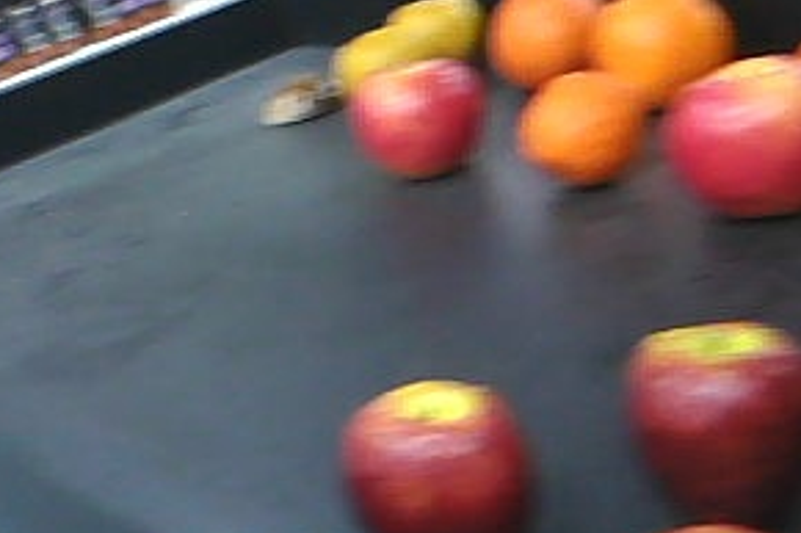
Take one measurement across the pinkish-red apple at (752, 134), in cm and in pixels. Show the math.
Real size ≈ 9.3 cm
Edges: (746, 60), (759, 217)
Size in the image = √((759 - 746)² + (217 - 60)²) = 158 px
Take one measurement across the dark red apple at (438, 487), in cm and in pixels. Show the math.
Real size ≈ 7.2 cm
Edges: (349, 487), (531, 487)
Size in the image = 531 - 349 = 182 px
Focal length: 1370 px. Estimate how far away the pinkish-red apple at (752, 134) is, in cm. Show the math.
Depth = focal length × real size / size in the image = 1370 × 9.3 / 158 = 80.6 cm
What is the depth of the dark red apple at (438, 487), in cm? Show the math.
Depth = focal length × real size / size in the image = 1370 × 7.2 / 182 = 54.2 cm
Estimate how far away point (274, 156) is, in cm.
120.7
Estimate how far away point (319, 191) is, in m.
1.089
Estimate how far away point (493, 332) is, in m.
0.784
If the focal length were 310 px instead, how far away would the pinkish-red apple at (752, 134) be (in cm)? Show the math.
Depth = focal length × real size / size in the image = 310 × 9.3 / 158 = 18.2 cm
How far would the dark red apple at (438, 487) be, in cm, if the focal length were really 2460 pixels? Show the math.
Depth = focal length × real size / size in the image = 2460 × 7.2 / 182 = 97.3 cm
